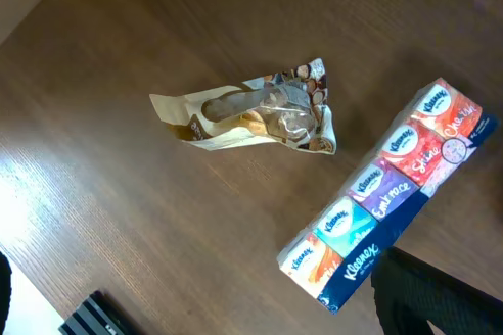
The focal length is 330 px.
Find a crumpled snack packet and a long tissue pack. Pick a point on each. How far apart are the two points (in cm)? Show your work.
Crumpled snack packet: at (258, 121), depth ≈ 37.9 cm
Long tissue pack: at (391, 192), depth ≈ 34.2 cm
Gap in the image plane ≈ 15.3 cm
Depth gap = 37.9 − 34.2 = 3.7 cm
Distance = √(gap in the image plane² + depth gap²) = √(15.3² + 3.7²) = 15.7 cm
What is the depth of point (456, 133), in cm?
33.9
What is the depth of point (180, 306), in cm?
41.8
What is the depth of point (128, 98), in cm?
45.5
